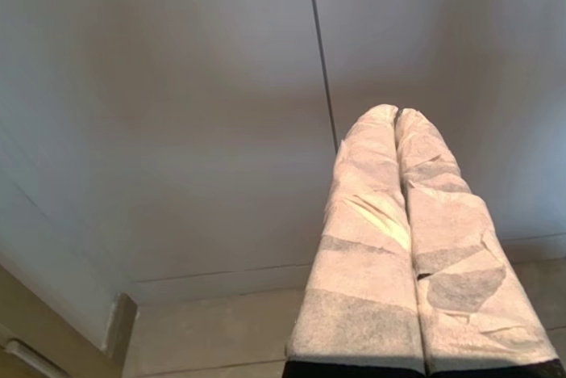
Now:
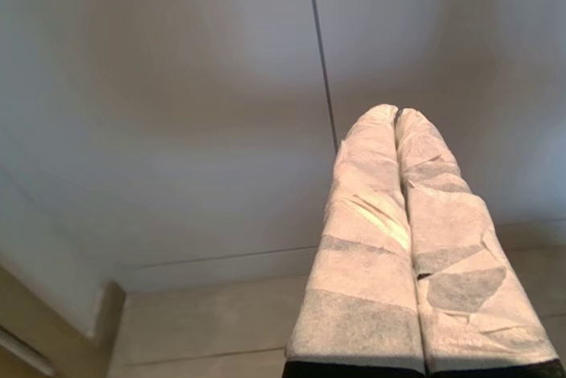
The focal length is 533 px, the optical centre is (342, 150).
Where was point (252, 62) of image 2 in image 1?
[260, 94]
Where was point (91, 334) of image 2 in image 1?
[104, 347]
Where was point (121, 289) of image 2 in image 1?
[132, 302]
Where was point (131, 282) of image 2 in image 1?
[142, 294]
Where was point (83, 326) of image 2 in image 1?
[96, 339]
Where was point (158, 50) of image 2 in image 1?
[172, 84]
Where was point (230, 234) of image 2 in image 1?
[238, 250]
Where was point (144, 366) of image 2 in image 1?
[154, 376]
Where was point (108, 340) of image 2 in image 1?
[120, 351]
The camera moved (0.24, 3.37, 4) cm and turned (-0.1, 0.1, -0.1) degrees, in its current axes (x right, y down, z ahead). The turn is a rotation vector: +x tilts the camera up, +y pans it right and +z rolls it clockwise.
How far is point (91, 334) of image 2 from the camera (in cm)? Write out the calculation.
Same point in image 1: (104, 347)
Lens distortion: small
Corrected for the turn = (104, 347) rotated by (0.1, -0.1, 0.1) degrees = (103, 346)
Shift in x = 103 - 91 = 12 px
Pixels from centre = 103 - 342 = -239 px
Depth = (focal length · move right - pixels from centre · move ahead) / shift = (533 · 0.24 - (-239) · 4) / 12 = (127.92 - (-956)) / 12 = 1083.92 / 12 = 90.3 cm
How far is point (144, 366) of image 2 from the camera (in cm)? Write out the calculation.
Same point in image 1: (154, 376)
Lens distortion: small
Corrected for the turn = (154, 376) rotated by (0.1, -0.1, 0.1) degrees = (153, 375)
Shift in x = 153 - 144 = 9 px, too small to triangulate
Depth by eye ≈ 100.1 cm
